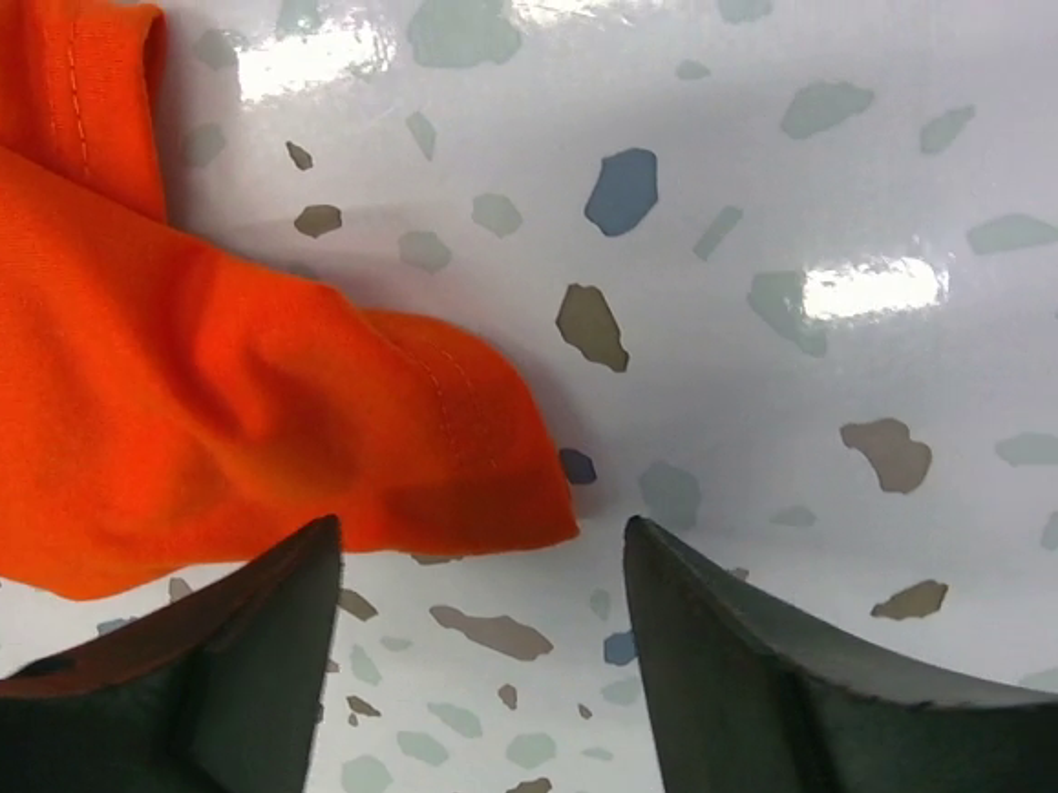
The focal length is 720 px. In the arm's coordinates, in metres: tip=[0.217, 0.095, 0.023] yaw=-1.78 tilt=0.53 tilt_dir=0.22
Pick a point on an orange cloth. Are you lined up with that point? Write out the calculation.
Orange cloth: at (126, 402)
Going straight down, the gripper lands at: (483, 531)
Gap right in the image ≈ -0.069 m
Gap up in the image ≈ 0.028 m
Image right, in the arm's axes = (cos(yaw), sin(yaw)) = (cos(-1.78), sin(-1.78)) = (-0.208, -0.978)
Image up, in the arm's axes = (-sin(yaw), cos(yaw)) = (0.978, -0.208)
Move = gap right × image right + gap up × image up = -0.069 × (-0.208, -0.978) + 0.028 × (0.978, -0.208) = (0.042, 0.062) m
Goal = tip + move = (0.217, 0.095) + (0.042, 0.062) = (0.259, 0.157) m
Distance to move = √(0.042² + 0.062²) = 0.075 m
Lined up (within 0.02 m)? 0.075 ≥ 0.02, so no
